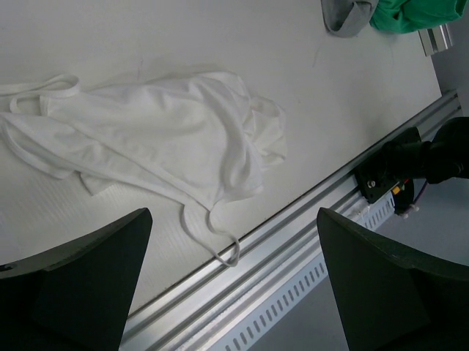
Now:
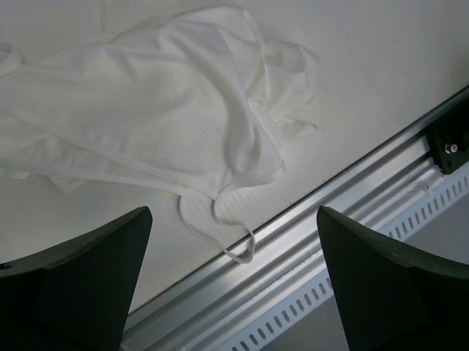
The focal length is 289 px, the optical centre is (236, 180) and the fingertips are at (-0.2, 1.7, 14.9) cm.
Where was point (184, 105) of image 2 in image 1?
[198, 131]
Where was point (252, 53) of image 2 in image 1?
[244, 102]
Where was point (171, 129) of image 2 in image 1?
[188, 147]
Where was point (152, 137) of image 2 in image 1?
[175, 151]
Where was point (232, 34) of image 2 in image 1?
[231, 89]
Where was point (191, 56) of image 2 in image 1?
[208, 99]
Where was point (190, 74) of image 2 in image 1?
[204, 111]
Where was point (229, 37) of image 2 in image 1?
[231, 91]
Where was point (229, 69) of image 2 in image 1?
[233, 109]
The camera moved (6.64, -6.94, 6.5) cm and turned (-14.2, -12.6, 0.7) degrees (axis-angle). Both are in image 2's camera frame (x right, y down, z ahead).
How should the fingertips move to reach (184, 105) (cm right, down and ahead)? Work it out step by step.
In image 1: (198, 131)
Lens distortion: small
Without the rotation = (198, 131) rotated by (14.2, 12.6, -0.7) degrees = (261, 53)
Shift in x = 261 - 184 = 77 px
Pixels from centre = 261 - 236 = 25 px
Depth = (focal length * move right - pixels from centre * move ahead) / shift = (289 * 6.64 - 25 * 6.5) / 77 = (1918.96 - 162.5) / 77 = 1756.46 / 77 = 22.8 cm
Right of the camera = (x - centre x) * depth / focal length = (184 - 236) * 22.8 / 289 = -4.1 cm
Down from the camera = (y - centre y) * depth / focal length = (105 - 180) * 22.8 / 289 = -5.9 cm
From the fingertips = (right, down, depth) - fingertips = (-4.1, -5.9, 22.8) - (-0.2, 1.7, 14.9) = (-3.9, -7.6, 7.9) cm
Between the fingers? no
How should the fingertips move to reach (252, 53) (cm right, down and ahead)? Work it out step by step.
In image 1: (244, 102)
Lens distortion: small
Without the rotation = (244, 102) rotated by (14.2, 12.6, -0.7) degrees = (312, 13)
Shift in x = 312 - 252 = 60 px
Pixels from centre = 312 - 236 = 76 px
Depth = (focal length * move right - pixels from centre * move ahead) / shift = (289 * 6.64 - 76 * 6.5) / 60 = (1918.96 - 494) / 60 = 1424.96 / 60 = 23.7 cm
Right of the camera ≈ 1.4 cm
Down from the camera ≈ -10.6 cm
From the fingertips = (right, down, depth) - fingertips = (1.4, -10.6, 23.7) - (-0.2, 1.7, 14.9) = (1.6, -12.3, 8.8) cm
Between the fingers? no
